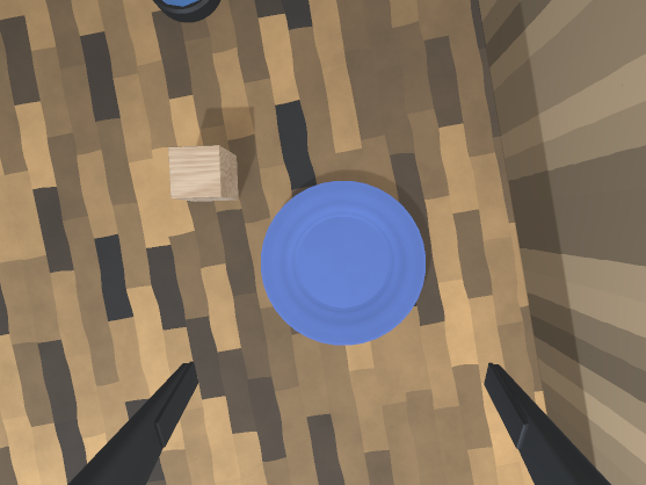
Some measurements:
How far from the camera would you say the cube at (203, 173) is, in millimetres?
345 mm, roughly.
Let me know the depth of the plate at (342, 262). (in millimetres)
390 mm or so.
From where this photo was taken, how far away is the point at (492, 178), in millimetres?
Depth: 373 mm.
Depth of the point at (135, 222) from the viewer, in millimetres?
Estimated at 413 mm.
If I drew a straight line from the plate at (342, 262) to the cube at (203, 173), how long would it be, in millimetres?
roughly 189 mm
